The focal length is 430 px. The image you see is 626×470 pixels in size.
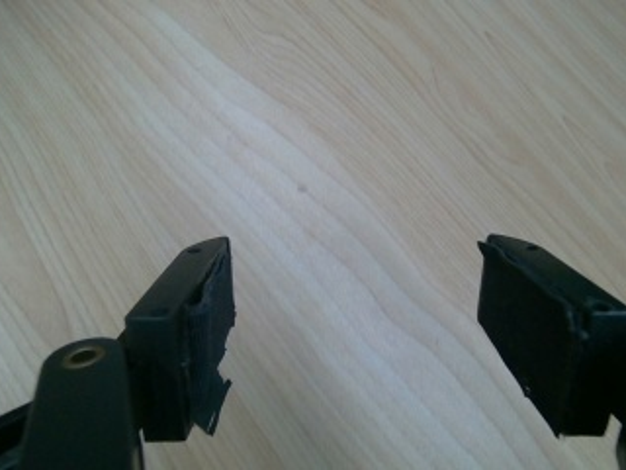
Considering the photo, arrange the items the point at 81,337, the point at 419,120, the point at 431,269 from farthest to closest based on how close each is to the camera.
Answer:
the point at 419,120 > the point at 431,269 > the point at 81,337

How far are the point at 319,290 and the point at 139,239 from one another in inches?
3.00

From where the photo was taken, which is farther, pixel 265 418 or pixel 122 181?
pixel 122 181

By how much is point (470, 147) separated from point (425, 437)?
0.503 feet

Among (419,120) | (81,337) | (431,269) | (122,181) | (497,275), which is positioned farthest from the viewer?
(419,120)

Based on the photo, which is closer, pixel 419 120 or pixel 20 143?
pixel 20 143

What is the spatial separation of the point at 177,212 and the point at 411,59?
0.167 m

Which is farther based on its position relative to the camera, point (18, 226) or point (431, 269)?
point (431, 269)

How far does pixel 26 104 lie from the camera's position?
0.180m

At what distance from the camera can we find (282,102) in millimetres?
216

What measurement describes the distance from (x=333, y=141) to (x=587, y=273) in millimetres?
153

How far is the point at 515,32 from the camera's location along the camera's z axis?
291 mm

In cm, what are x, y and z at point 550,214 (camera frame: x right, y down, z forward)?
(13.3, -1.1, 23.4)

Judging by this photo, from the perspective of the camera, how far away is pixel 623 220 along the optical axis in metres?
0.247

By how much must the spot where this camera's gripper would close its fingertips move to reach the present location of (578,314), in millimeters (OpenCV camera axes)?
(32, 6, -45)

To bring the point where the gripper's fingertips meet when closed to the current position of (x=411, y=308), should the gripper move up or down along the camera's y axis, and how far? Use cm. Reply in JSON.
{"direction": "down", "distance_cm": 2.6}

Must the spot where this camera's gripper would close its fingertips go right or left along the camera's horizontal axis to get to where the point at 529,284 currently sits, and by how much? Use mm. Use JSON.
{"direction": "right", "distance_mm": 29}

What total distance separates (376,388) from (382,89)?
159mm

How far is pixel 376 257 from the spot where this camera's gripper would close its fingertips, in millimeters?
85

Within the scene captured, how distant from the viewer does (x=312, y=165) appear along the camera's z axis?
206mm

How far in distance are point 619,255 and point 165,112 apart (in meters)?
0.253

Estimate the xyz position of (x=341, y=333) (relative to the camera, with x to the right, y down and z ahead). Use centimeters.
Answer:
(1.2, 4.1, 17.7)

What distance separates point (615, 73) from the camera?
0.999 feet

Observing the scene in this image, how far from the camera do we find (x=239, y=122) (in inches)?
8.06

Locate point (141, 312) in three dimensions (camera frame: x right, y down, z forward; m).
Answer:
(-0.027, 0.012, 0.068)

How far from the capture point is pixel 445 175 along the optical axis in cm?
22.5

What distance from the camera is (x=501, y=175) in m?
0.235
